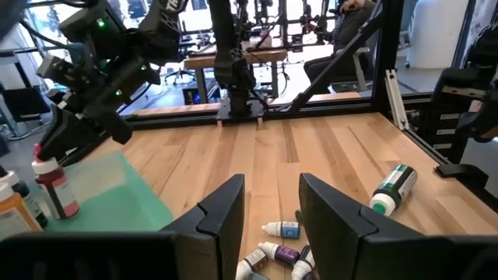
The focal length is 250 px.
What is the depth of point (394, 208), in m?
0.323
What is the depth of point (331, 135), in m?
0.558
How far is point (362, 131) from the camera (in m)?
0.563
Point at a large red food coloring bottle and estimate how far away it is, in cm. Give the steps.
Pixel: (50, 179)
Edges: (35, 145), (69, 217)
Size in the image = sqrt((69 - 35)^2 + (217 - 145)^2) = 80 px
Physical size: about 12.1 cm
Distance = focal length * physical size / size in the image = 250 * 12.1 / 80 = 37.8 cm
